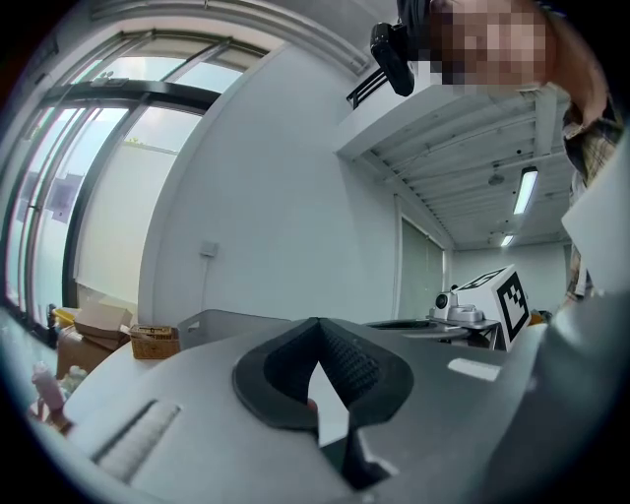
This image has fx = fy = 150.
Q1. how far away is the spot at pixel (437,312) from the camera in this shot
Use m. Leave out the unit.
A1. 0.160

